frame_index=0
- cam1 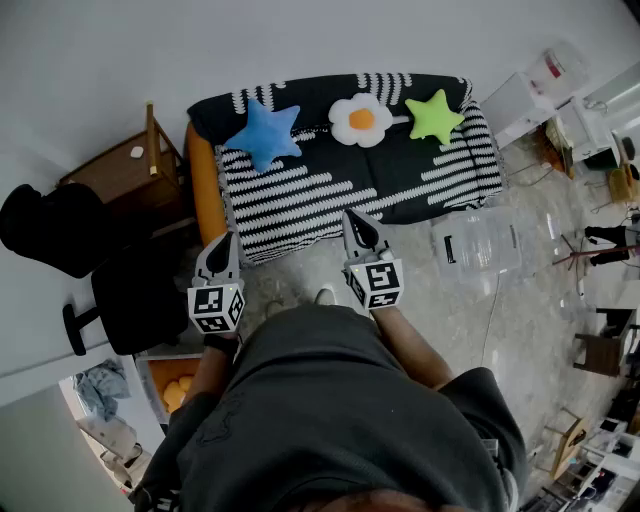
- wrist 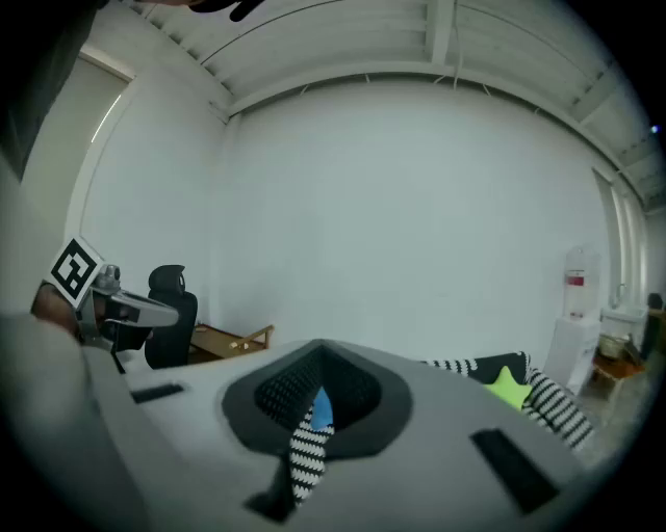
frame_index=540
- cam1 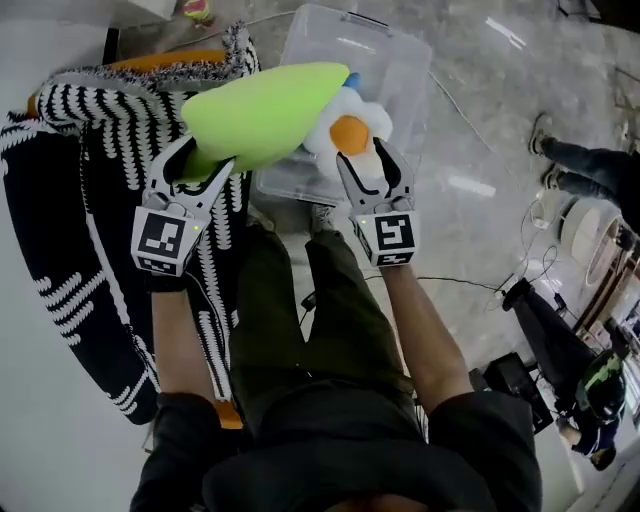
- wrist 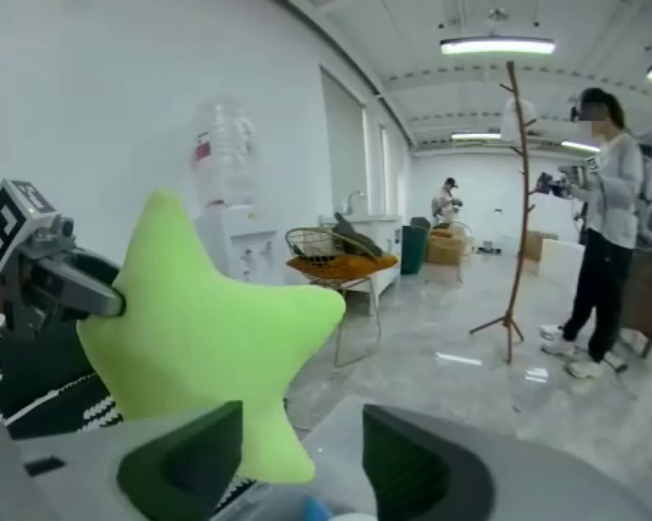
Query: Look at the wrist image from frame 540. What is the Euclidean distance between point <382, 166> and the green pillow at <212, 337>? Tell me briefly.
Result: Roughly 4.010 m.
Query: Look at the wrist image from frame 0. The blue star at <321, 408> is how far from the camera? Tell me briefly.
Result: Roughly 0.586 m.
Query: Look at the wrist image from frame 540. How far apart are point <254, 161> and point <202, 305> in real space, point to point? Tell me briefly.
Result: About 0.901 m, straight-line.
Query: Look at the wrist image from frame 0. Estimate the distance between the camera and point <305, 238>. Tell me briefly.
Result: Roughly 0.926 m from the viewpoint.
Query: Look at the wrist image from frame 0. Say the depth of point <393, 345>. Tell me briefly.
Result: About 0.763 m.
